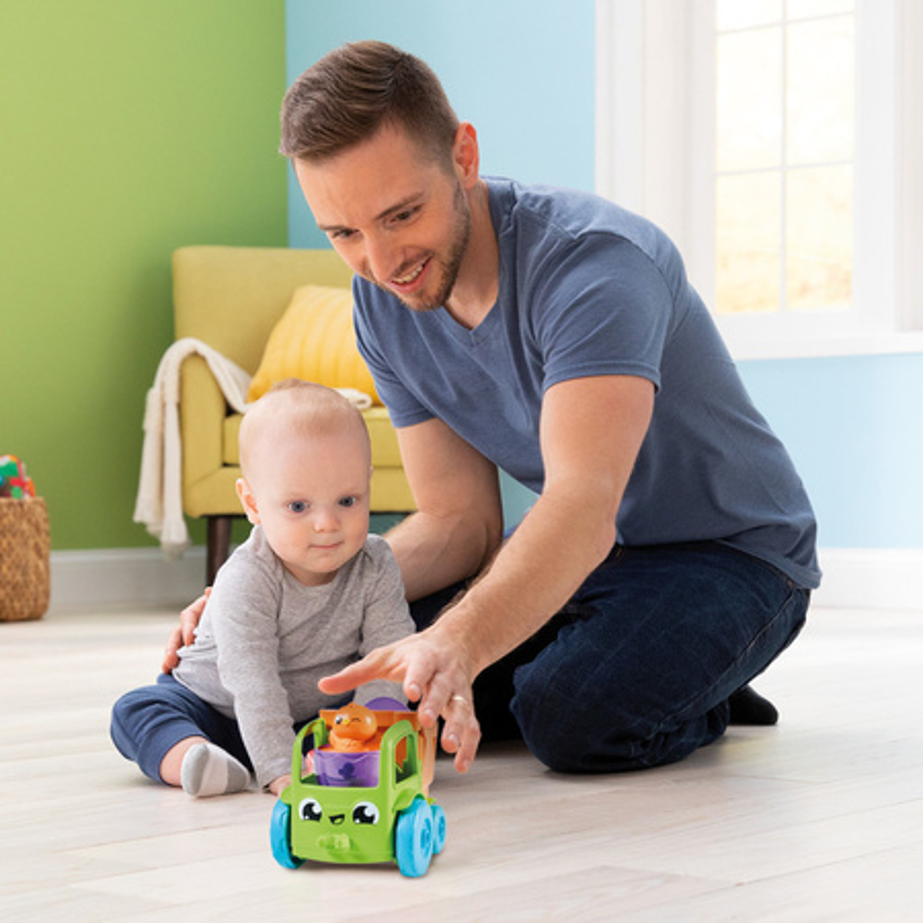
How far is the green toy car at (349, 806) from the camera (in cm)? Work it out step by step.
Endpoints: (270, 818), (445, 816)
Physical size ≈ 13.4 cm
Apparent size = √((445 − 270)² + (818 − 816)²) = 175 px
Focal length ≈ 1570 px
Depth = focal length × physical size ÷ apparent size = 1570 × 13.4 ÷ 175 = 120.2 cm
